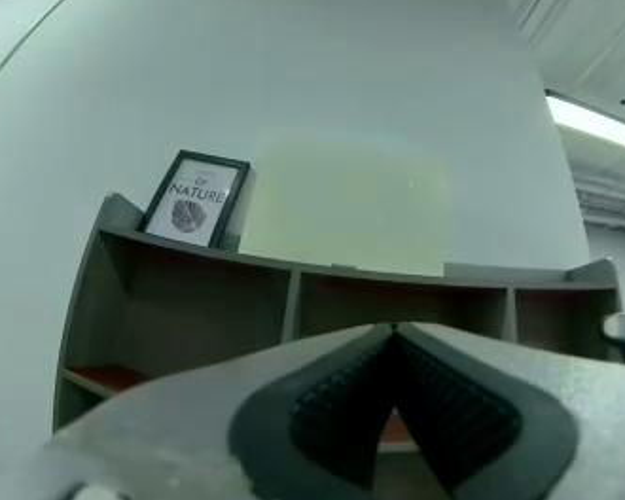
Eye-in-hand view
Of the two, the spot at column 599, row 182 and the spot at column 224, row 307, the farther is the spot at column 599, row 182.
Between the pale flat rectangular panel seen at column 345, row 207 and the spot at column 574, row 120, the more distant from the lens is the spot at column 574, row 120.
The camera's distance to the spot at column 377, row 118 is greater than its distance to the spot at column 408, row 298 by 106 mm.
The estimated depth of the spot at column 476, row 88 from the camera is 624 mm.
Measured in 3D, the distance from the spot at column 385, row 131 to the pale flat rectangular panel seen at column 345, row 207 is 213 mm.
